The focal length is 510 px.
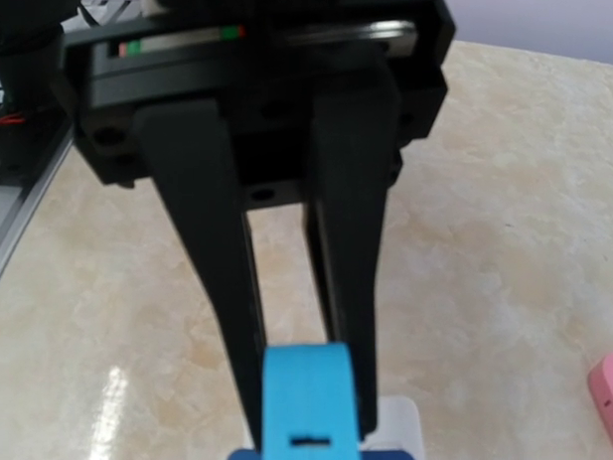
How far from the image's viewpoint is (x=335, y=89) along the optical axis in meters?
0.106

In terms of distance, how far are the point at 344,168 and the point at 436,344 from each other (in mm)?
197

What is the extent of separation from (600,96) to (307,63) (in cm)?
47.6

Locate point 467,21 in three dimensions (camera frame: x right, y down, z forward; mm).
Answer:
(185, -240, 543)

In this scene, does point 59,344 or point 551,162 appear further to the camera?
point 551,162

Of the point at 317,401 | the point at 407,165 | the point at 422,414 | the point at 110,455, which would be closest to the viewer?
the point at 317,401

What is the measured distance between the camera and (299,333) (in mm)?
275

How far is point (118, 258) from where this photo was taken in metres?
0.304

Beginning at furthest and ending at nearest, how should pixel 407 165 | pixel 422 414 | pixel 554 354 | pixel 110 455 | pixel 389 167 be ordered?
pixel 407 165
pixel 554 354
pixel 422 414
pixel 110 455
pixel 389 167

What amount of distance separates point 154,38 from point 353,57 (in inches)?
1.81

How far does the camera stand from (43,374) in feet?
0.818

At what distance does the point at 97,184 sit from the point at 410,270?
22.4cm

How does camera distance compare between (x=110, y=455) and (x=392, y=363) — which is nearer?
(x=110, y=455)

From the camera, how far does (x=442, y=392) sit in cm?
25.5

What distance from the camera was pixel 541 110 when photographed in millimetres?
436

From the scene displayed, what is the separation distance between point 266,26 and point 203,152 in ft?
0.112

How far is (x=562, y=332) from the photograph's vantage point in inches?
11.07

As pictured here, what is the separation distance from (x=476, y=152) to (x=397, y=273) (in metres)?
0.145

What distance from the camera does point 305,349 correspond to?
94 millimetres

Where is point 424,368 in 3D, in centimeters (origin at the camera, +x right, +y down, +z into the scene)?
(6.4, 7.4, 26.4)

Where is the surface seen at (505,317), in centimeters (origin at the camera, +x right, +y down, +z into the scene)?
(11.8, 5.2, 28.7)

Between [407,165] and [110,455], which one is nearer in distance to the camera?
[110,455]

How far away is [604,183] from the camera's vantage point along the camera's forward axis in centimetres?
37.4
